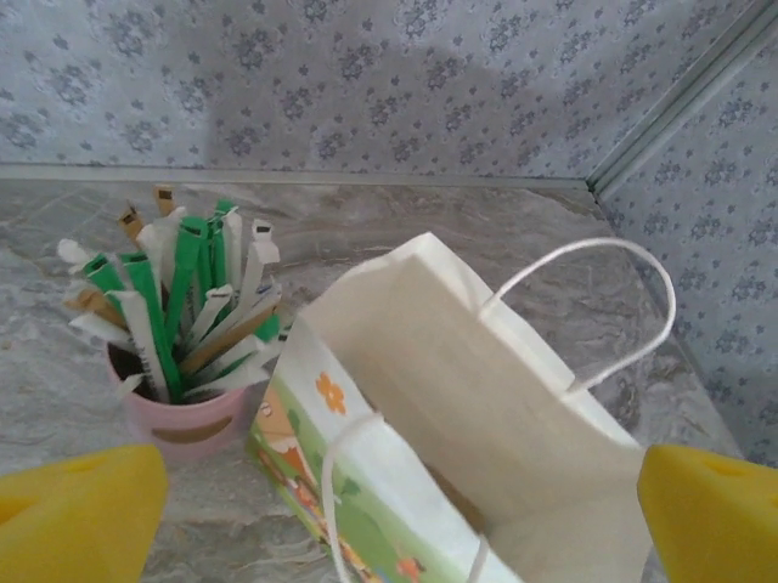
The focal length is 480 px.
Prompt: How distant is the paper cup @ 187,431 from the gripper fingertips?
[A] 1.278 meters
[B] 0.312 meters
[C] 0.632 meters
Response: [B] 0.312 meters

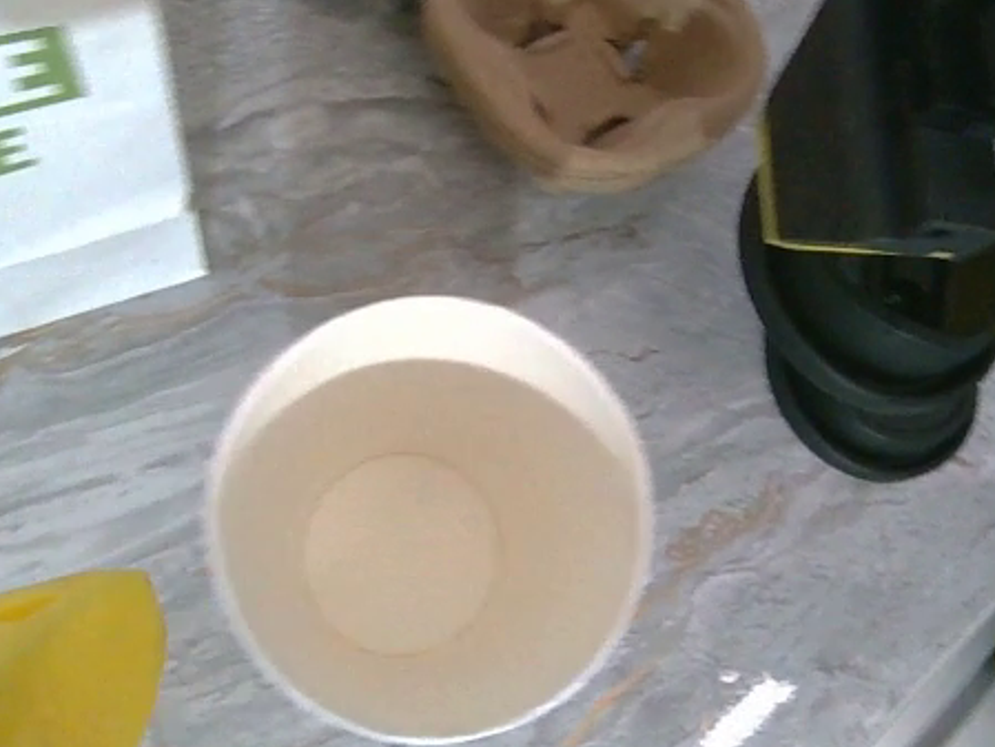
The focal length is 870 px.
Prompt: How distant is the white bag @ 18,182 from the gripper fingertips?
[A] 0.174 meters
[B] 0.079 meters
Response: [A] 0.174 meters

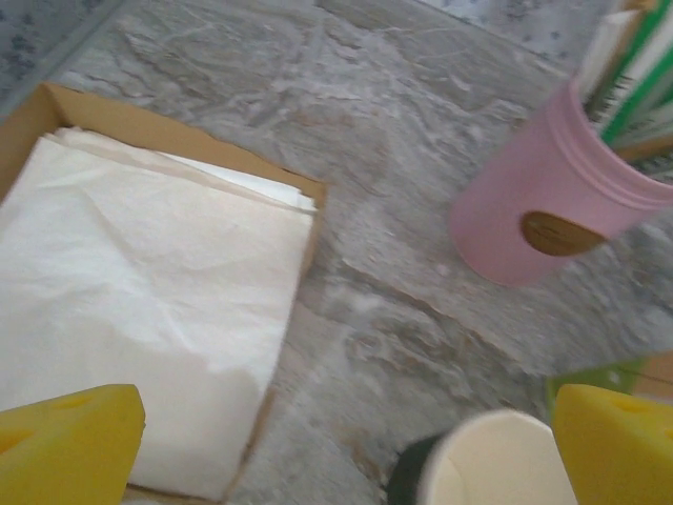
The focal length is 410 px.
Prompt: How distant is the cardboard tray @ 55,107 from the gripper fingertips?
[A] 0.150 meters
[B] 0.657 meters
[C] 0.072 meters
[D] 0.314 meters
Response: [D] 0.314 meters

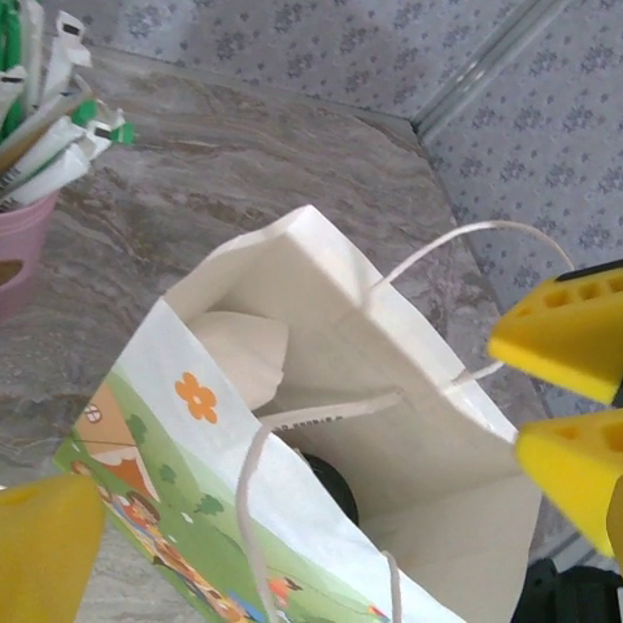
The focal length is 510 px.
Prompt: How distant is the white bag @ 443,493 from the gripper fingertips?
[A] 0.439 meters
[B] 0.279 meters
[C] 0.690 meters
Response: [B] 0.279 meters

